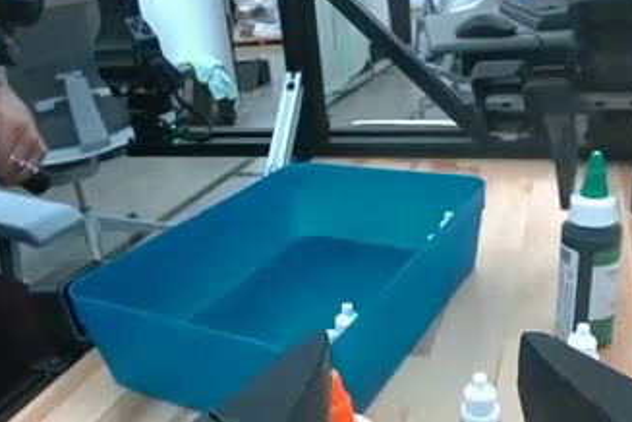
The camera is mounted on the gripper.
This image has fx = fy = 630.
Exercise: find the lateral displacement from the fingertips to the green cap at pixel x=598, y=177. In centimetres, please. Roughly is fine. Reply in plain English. The lateral move that lines the hand up with the green cap at pixel x=598, y=177 is 12 centimetres to the right.
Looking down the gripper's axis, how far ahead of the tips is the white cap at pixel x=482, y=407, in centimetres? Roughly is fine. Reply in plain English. The approach-axis offset between the TCP and the white cap at pixel x=482, y=407 is 16 centimetres.
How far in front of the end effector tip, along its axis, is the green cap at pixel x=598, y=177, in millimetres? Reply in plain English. The along-axis distance from the fingertips to the green cap at pixel x=598, y=177 works out to 235 millimetres.
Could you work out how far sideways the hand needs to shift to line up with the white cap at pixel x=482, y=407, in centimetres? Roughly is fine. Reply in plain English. Lining my fingers up with the white cap at pixel x=482, y=407 takes a sideways move of 5 centimetres to the right.
